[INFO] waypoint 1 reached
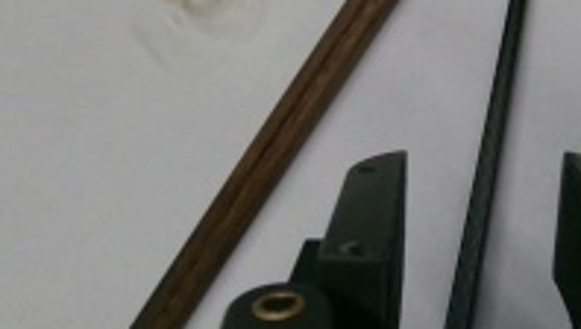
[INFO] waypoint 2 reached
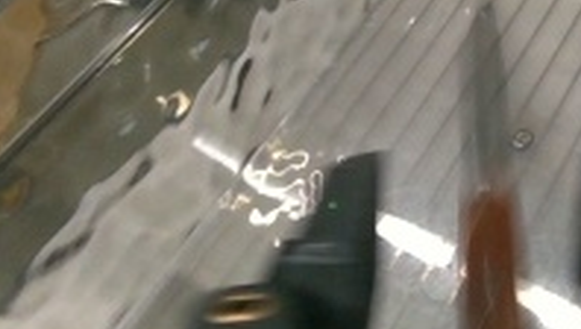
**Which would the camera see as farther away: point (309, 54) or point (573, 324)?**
point (309, 54)

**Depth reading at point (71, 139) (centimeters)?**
14.9

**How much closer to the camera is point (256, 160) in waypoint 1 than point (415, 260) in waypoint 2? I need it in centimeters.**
2.6

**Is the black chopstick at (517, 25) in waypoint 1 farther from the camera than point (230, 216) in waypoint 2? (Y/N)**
N

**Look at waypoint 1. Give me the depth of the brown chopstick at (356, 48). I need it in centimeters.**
16.8

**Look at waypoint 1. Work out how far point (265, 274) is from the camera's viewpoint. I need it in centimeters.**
14.5

